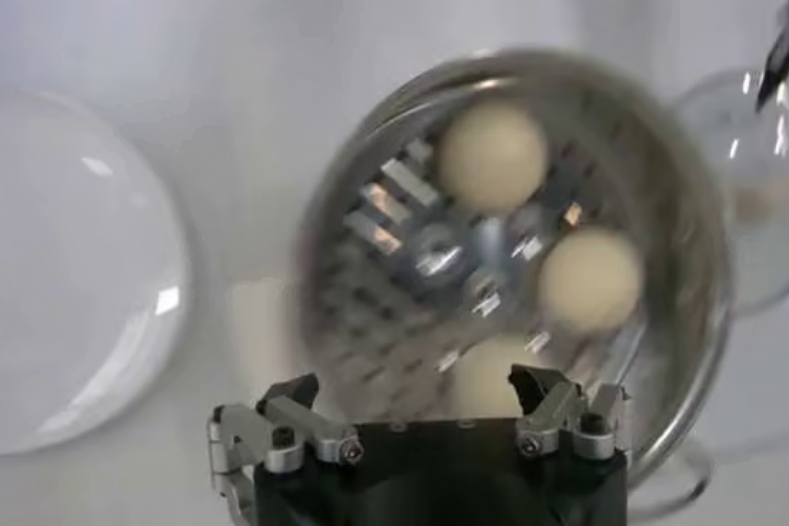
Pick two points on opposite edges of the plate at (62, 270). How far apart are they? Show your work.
True size ≈ 30.9 cm
Edge pixels: (60, 99), (60, 442)
Apparent size = 442 − 99 = 343 px
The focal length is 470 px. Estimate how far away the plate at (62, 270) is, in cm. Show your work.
Distance = focal length × true size ÷ apparent size = 470 × 30.9 ÷ 343 = 42.3 cm
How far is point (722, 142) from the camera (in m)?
0.56
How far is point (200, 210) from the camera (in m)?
0.45
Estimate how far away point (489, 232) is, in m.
0.36
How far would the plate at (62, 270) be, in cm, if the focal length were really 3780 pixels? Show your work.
Distance = focal length × true size ÷ apparent size = 3780 × 30.9 ÷ 343 = 340.5 cm
